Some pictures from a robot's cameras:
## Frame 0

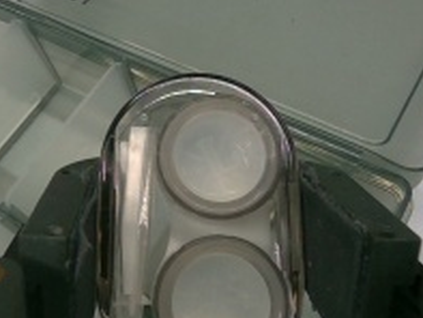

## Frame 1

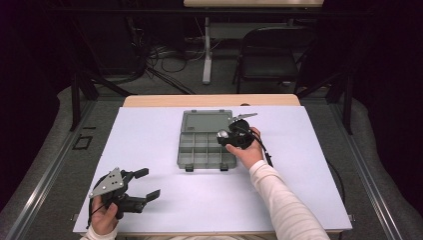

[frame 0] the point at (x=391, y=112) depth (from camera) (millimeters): 181
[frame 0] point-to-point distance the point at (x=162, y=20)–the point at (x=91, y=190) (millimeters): 147
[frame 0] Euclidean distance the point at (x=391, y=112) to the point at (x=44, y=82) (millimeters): 140
